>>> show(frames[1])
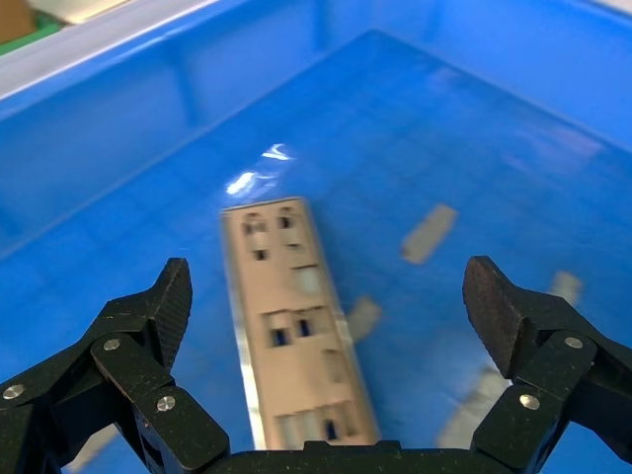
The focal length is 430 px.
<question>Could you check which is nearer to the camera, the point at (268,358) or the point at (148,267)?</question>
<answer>The point at (268,358)</answer>
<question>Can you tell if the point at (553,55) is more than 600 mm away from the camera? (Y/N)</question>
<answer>N</answer>
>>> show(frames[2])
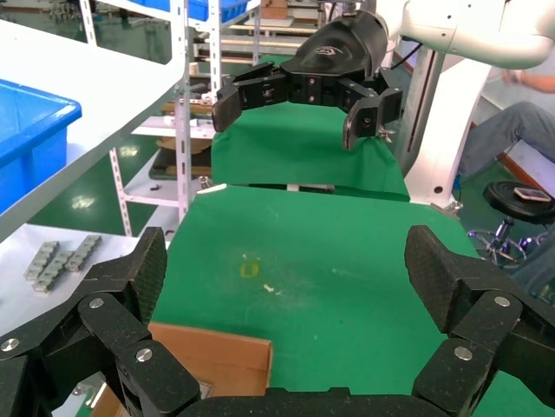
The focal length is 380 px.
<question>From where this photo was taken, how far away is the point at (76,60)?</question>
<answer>About 647 mm</answer>
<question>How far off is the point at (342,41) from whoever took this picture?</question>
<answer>About 367 mm</answer>
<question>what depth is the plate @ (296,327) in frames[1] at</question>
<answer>About 230 mm</answer>
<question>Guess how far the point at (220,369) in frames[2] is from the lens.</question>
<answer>About 498 mm</answer>
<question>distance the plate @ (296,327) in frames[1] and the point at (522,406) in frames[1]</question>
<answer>About 154 mm</answer>
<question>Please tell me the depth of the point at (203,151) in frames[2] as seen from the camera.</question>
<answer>About 1783 mm</answer>
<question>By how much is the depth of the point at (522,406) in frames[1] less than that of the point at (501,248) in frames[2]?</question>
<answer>2011 mm</answer>
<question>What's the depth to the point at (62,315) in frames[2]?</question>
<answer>About 99 mm</answer>
